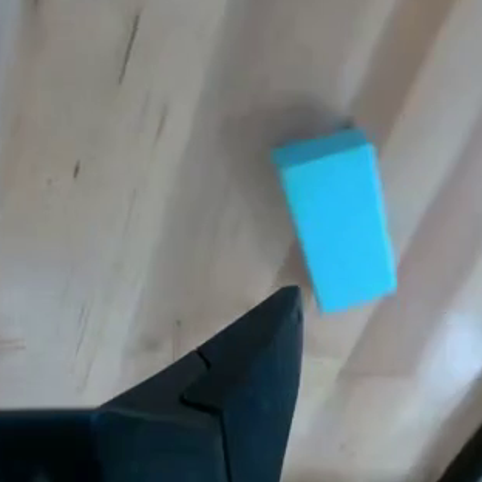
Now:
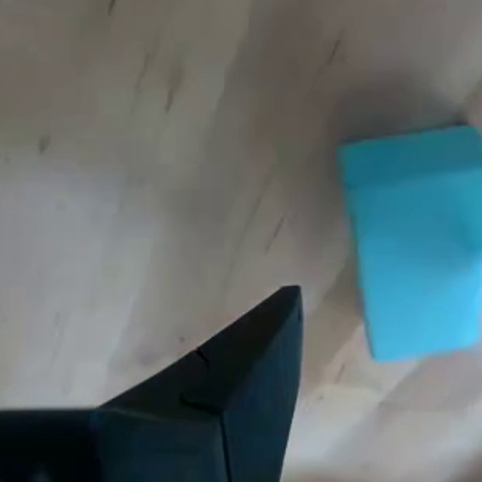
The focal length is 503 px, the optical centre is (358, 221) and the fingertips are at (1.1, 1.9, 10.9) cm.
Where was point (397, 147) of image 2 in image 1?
[311, 147]
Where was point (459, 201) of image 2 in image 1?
[359, 184]
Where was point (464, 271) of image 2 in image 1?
[373, 234]
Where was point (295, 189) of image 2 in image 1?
[247, 186]
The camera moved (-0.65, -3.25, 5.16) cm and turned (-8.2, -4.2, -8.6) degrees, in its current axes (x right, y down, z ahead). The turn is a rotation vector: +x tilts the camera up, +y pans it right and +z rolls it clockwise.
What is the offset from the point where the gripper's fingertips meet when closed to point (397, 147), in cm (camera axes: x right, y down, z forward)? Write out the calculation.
Match in image 1: (311, 147)
Lens distortion: small
With the camera's turn undone = (311, 147) rotated by (8.2, 4.2, 8.6) degrees = (364, 68)
Shift in y = 68 - 147 = -79 px
Pixels from centre = 68 - 221 = -153 px
Depth = (focal length * move down - pixels from centre * move ahead) / shift = (503 * (-3.25) - (-153) * 5.16) / (-79) = (-1634.75 - (-789.48)) / (-79) = -845.27 / (-79) = 10.7 cm
Right of the camera = (x - centre x) * depth / focal length = (397 - 358) * 10.7 / 503 = 0.8 cm
Down from the camera = (y - centre y) * depth / focal length = (147 - 221) * 10.7 / 503 = -1.6 cm
Offset = (right, down, depth) - fingertips = (0.8, -1.6, 10.7) - (1.1, 1.9, 10.9) = (-0.3, -3.5, -0.2) cm
Would the fingertips close on that exact spot? no
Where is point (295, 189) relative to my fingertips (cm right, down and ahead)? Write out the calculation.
Match in image 1: (247, 186)
Lens distortion: small
With the camera's turn undone = (247, 186) rotated by (8.2, 4.2, 8.6) degrees = (295, 100)
Shift in y = 100 - 189 = -89 px
Pixels from centre = 100 - 221 = -121 px
Depth = (focal length * move down - pixels from centre * move ahead) / shift = (503 * (-3.25) - (-121) * 5.16) / (-89) = (-1634.75 - (-624.36)) / (-89) = -1010.39 / (-89) = 11.4 cm
Right of the camera = (x - centre x) * depth / focal length = (295 - 358) * 11.4 / 503 = -1.4 cm
Down from the camera = (y - centre y) * depth / focal length = (189 - 221) * 11.4 / 503 = -0.7 cm
Offset = (right, down, depth) - fingertips = (-1.4, -0.7, 11.4) - (1.1, 1.9, 10.9) = (-2.5, -2.6, 0.5) cm
Would the fingertips close on that exact spot? no
